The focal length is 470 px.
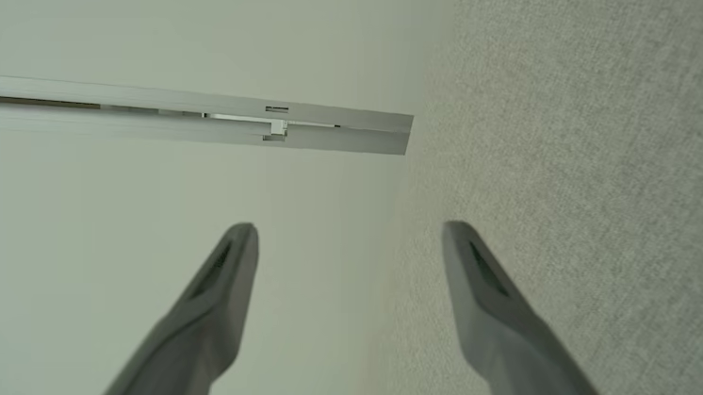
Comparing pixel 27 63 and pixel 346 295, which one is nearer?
pixel 27 63

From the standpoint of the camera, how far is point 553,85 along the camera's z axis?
8.35 inches

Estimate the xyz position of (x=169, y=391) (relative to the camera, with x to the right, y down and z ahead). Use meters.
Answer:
(-0.028, 0.030, 0.070)

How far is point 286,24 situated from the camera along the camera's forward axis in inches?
26.24

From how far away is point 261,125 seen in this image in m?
0.752

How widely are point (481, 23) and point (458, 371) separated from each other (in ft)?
0.695

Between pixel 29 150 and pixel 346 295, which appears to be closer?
pixel 29 150

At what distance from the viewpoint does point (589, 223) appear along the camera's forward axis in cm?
18.5

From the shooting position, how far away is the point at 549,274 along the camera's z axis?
205 millimetres

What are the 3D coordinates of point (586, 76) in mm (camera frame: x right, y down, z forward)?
(96, -49, 191)

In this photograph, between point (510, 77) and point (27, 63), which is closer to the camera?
point (510, 77)

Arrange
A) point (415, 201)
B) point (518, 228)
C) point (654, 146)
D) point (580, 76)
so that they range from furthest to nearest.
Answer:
point (415, 201), point (518, 228), point (580, 76), point (654, 146)

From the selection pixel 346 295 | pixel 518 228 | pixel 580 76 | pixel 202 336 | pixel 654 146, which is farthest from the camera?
pixel 346 295

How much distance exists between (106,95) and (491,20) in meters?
0.612

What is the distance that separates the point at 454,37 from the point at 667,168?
0.686 feet

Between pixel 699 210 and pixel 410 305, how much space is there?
25.0 cm

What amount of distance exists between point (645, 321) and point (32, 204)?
0.884 metres

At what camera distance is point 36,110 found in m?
0.689

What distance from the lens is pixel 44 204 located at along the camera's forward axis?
767 millimetres

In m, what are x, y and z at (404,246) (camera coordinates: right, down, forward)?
(0.046, 0.042, 0.395)

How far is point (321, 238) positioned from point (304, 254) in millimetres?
48

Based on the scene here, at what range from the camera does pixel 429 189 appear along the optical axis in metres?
0.350

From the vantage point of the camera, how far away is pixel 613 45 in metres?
0.177
